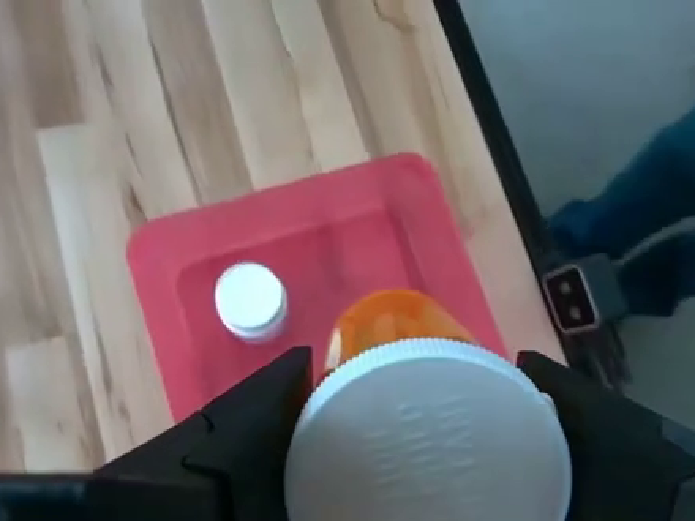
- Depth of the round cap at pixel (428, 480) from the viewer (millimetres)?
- 78 mm
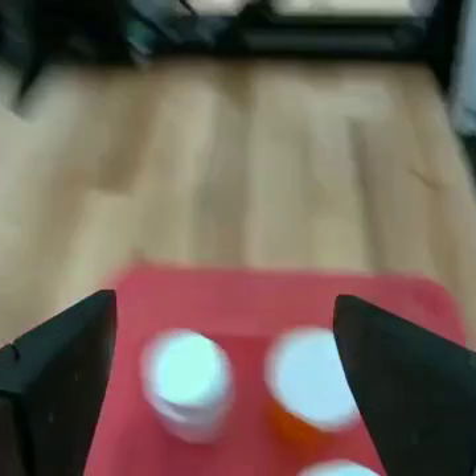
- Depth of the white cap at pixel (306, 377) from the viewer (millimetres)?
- 200 mm
